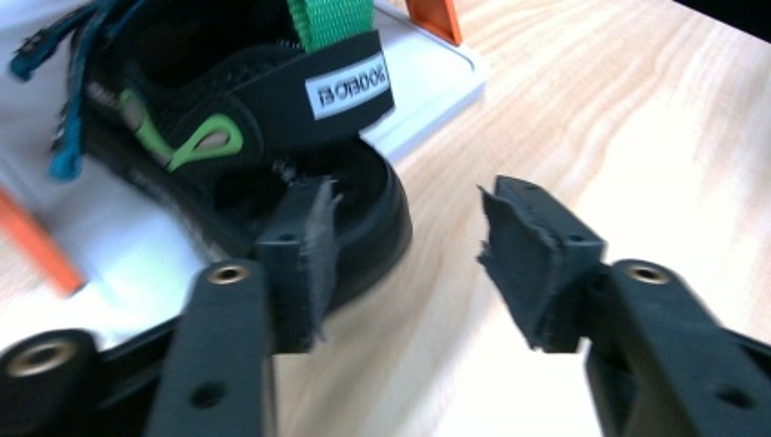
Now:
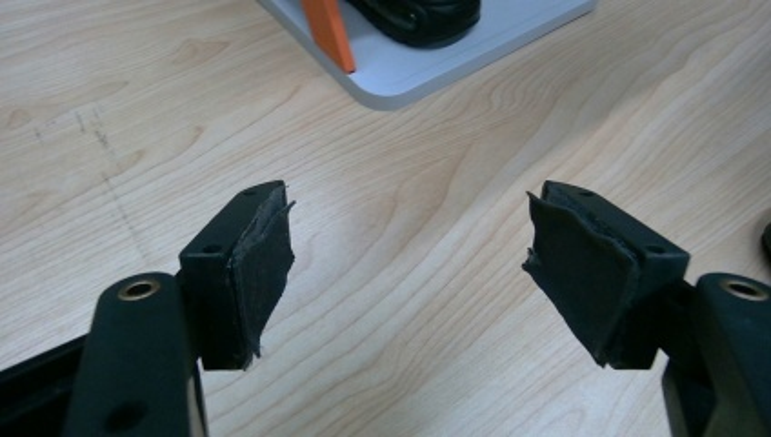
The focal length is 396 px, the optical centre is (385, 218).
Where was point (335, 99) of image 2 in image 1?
hidden
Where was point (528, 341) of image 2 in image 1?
out of view
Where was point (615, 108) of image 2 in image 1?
hidden
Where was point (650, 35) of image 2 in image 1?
[554, 124]
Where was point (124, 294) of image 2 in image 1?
on the gripper
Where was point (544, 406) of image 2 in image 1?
out of view
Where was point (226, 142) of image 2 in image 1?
out of view
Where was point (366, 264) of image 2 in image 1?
out of view
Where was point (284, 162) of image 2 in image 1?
out of view
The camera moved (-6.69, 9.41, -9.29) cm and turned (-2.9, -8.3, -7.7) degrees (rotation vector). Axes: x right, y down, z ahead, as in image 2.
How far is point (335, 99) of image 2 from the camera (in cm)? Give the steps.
In image 1: hidden, so can't triangulate
Depth ≈ 24.6 cm
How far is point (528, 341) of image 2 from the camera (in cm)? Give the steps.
In image 1: out of view, so can't triangulate
Depth ≈ 17.8 cm
